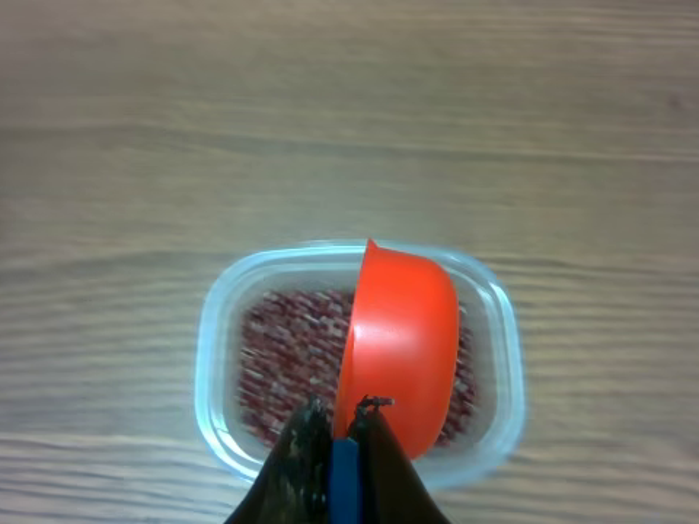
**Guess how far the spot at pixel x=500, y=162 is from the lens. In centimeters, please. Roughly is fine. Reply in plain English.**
Estimated at 35 centimeters.

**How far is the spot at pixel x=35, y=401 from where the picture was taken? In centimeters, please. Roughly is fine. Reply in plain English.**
I'd say 29 centimeters.

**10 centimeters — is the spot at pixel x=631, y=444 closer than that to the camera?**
No

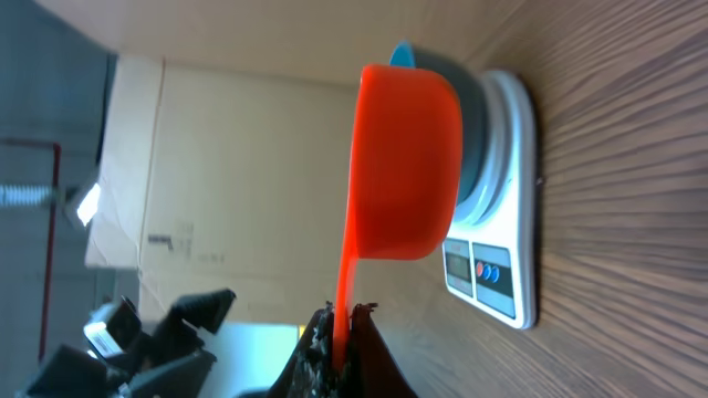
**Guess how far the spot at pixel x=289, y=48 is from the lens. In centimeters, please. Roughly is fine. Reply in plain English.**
Estimated at 86 centimeters.

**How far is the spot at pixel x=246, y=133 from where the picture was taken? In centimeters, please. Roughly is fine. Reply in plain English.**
I'd say 112 centimeters.

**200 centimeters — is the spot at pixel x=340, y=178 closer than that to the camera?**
Yes

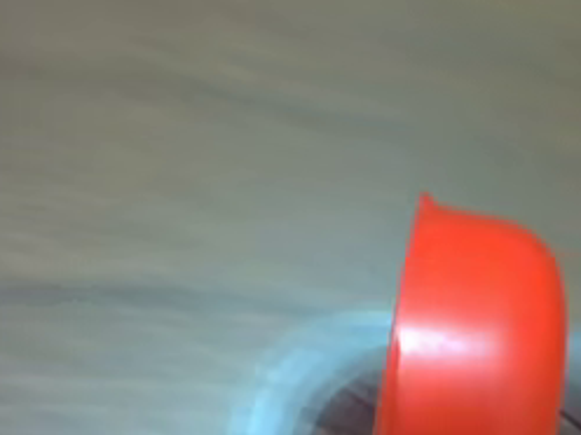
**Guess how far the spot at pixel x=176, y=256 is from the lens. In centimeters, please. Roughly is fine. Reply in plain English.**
Estimated at 33 centimeters.

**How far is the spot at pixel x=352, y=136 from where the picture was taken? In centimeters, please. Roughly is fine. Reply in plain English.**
I'd say 34 centimeters.

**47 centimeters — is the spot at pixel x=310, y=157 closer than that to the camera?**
Yes

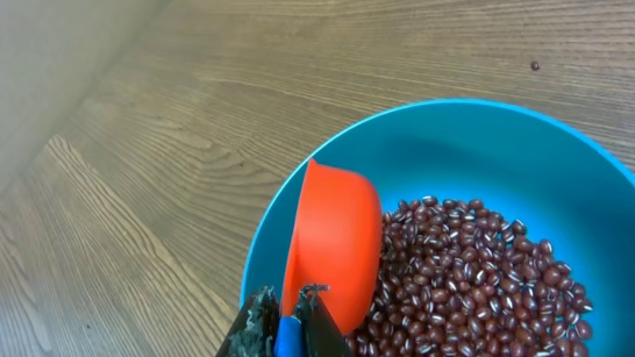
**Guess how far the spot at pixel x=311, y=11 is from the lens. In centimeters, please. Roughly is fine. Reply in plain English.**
Estimated at 49 centimeters.

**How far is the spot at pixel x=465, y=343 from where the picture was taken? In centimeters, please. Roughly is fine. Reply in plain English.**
I'd say 18 centimeters.

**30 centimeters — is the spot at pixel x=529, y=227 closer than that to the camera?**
Yes

